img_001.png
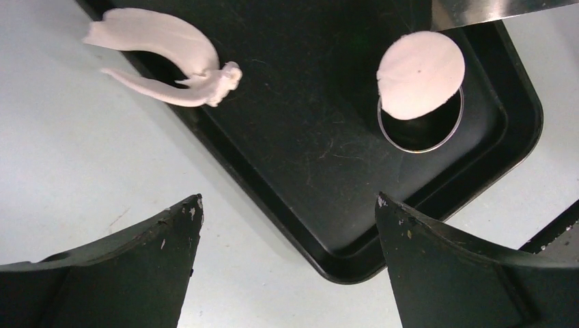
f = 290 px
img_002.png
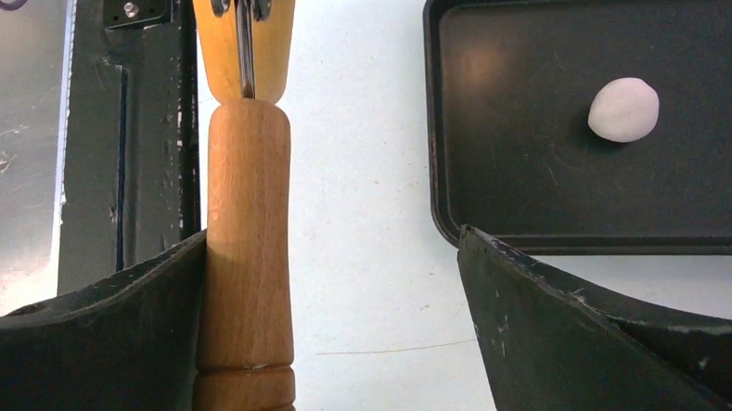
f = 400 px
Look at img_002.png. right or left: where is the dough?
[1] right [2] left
1
